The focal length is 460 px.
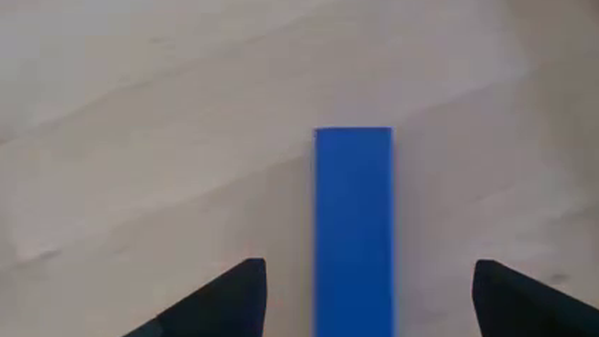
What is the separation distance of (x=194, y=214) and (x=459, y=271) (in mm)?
78

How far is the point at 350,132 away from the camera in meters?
0.129

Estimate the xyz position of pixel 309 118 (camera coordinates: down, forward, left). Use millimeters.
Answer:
(-14, 133, -3)

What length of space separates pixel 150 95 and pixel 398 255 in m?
0.092

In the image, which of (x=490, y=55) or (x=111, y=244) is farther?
(x=111, y=244)

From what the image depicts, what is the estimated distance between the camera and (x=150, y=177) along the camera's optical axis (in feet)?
0.480

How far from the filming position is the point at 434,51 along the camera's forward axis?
125 millimetres

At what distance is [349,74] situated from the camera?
13.2 centimetres

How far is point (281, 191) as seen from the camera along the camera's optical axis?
13.3 cm

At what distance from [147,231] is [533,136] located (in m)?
0.115

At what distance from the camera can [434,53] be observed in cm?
12.5

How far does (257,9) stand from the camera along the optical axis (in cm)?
14.3

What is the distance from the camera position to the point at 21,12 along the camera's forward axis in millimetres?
169

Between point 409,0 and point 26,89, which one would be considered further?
point 26,89

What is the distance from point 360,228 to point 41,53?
12.5cm

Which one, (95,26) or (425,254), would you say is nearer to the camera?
(425,254)

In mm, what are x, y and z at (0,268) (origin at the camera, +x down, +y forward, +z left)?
(34, 159, 100)

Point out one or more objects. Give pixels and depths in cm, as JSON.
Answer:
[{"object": "flat oblong block", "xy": [354, 251], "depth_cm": 12.4}]
